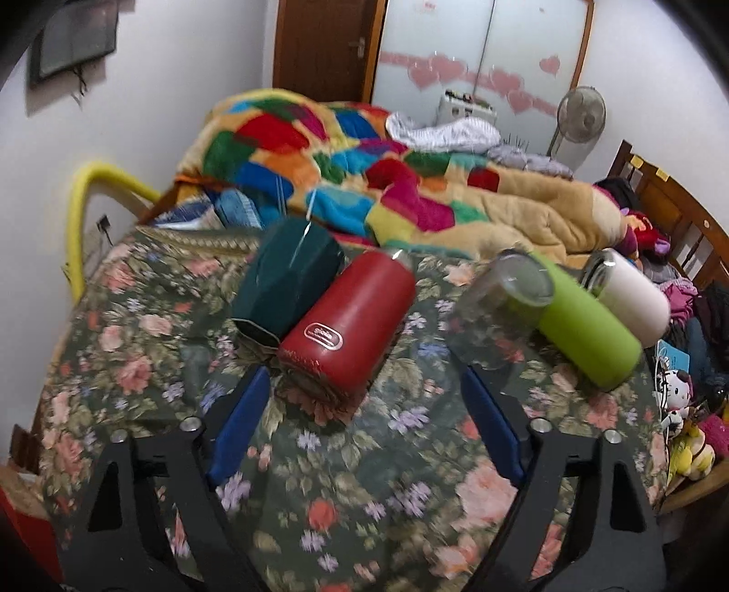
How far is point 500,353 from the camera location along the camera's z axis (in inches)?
7.91

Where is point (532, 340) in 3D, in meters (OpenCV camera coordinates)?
(0.165, 0.047, 0.240)

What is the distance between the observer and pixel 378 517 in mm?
139

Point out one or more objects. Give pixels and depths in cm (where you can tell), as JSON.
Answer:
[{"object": "glass jar", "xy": [503, 296]}, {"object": "dark green cup", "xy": [287, 282], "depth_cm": 18.5}, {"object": "red cup", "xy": [348, 325], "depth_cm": 17.0}]

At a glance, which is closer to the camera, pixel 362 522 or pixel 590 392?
pixel 362 522

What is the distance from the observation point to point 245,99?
61.0 centimetres

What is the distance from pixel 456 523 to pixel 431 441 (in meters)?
0.068

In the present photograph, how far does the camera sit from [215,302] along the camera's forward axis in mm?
255

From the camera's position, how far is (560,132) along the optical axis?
1.228 meters

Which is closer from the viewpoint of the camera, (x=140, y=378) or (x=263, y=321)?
(x=263, y=321)

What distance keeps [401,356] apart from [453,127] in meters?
0.913

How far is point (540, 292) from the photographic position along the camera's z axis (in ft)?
0.561

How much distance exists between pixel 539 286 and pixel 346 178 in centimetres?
55.6

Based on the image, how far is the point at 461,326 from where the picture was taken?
0.213 metres

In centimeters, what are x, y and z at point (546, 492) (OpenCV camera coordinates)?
(4.2, 4.6, 4.2)

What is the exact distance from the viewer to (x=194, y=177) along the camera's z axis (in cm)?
55.9

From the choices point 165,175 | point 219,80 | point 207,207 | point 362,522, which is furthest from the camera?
point 219,80

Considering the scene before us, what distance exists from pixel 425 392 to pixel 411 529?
0.348 ft
